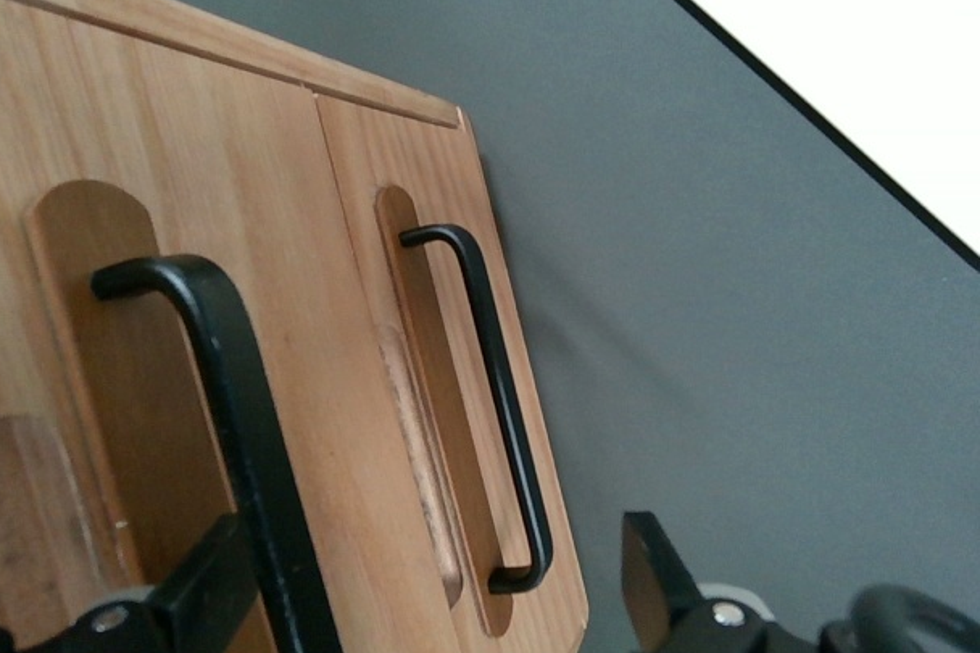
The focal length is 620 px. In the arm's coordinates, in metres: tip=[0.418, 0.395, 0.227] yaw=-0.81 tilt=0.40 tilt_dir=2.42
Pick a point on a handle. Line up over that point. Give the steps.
Handle: at (508, 579)
Where the gripper would land: (615, 334)
Gap right in the picture ≈ -0.022 m
Gap up in the picture ≈ -0.088 m
Picture right, in the arm's axes = (cos(yaw), sin(yaw)) = (cos(-0.81), sin(-0.81)) = (0.689, -0.724)
Picture up, in the arm's axes = (-sin(yaw), cos(yaw)) = (0.724, 0.689)
Move = gap right * picture right + gap up * picture up = -0.022 * (0.689, -0.724) + (-0.088) * (0.724, 0.689) = (-0.079, -0.045) m
Goal = tip + move = (0.418, 0.395) + (-0.079, -0.045) = (0.339, 0.350) m
Distance to move = sqrt((-0.079)^2 + (-0.045)^2) = 0.091 m
Lined up before moving (within 0.02 m)? 0.091 >= 0.02, so no
